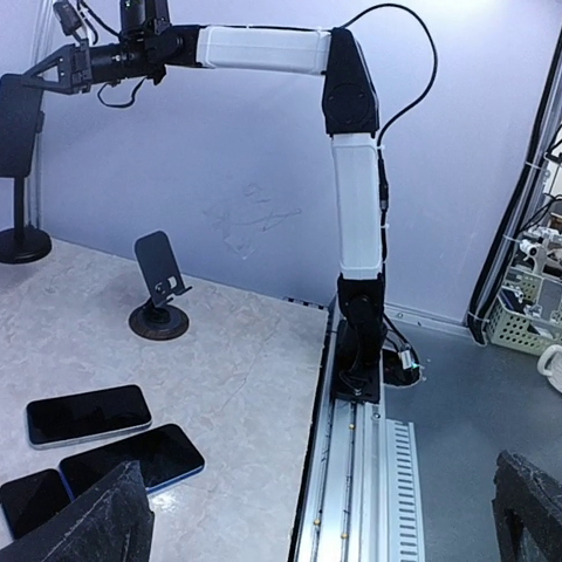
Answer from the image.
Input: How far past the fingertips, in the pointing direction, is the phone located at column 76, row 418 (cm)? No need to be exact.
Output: 22 cm from the fingertips.
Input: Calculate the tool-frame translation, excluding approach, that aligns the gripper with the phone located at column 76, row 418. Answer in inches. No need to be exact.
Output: The gripper should go 11 in left and 9 in down.
